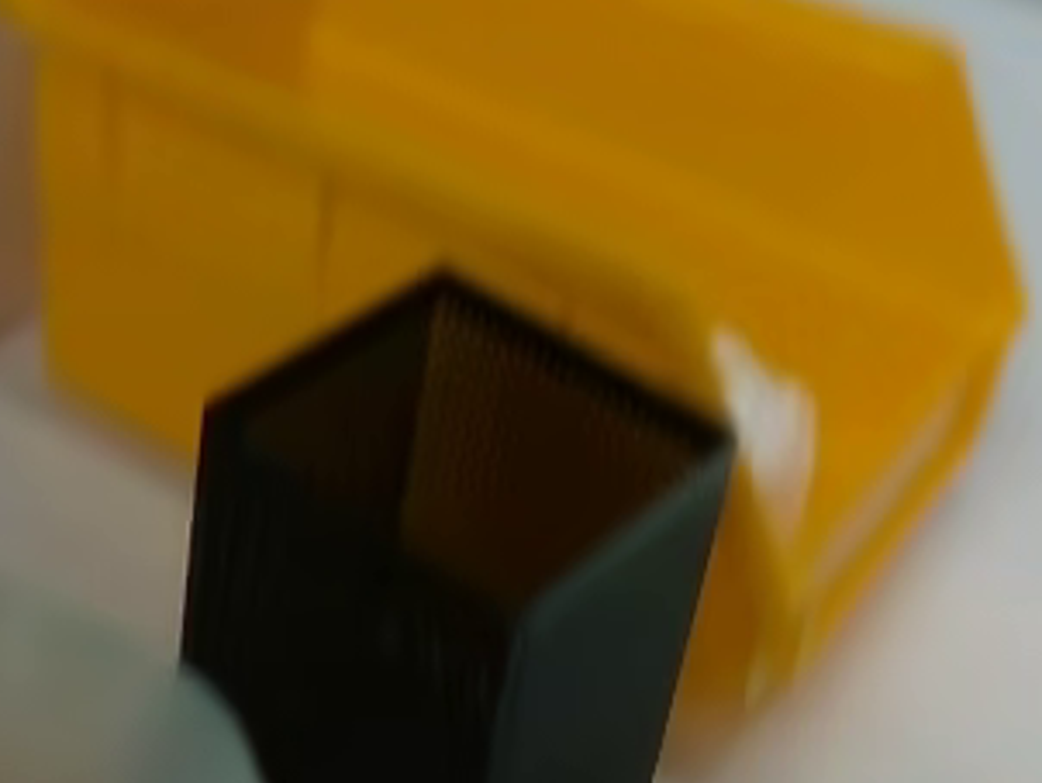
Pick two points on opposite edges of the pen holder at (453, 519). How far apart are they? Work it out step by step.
Real span ≈ 10.2 cm
Edges: (255, 753), (727, 479)
Span in pixels = √((727 − 255)² + (753 − 479)²) = 546 px
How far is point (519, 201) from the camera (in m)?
0.433
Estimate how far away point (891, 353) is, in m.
0.524
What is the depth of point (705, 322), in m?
0.412
